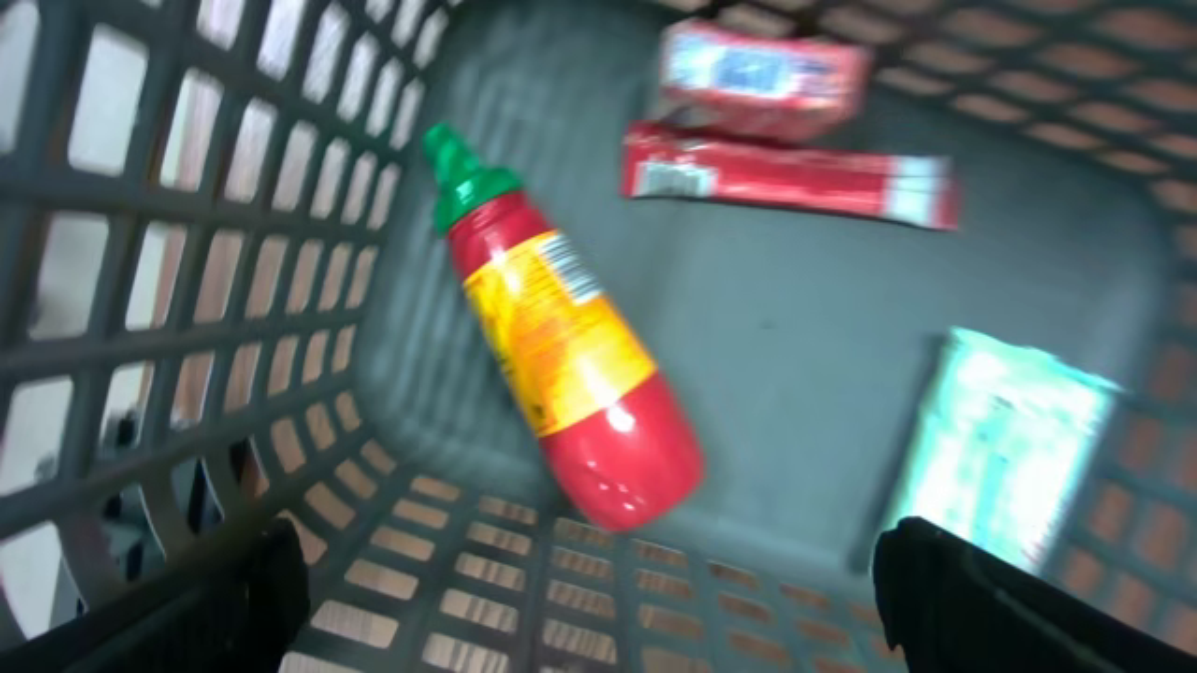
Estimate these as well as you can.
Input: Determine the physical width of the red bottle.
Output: 49 mm
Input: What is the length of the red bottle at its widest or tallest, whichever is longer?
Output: 182 mm
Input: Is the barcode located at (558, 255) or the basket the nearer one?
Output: The basket
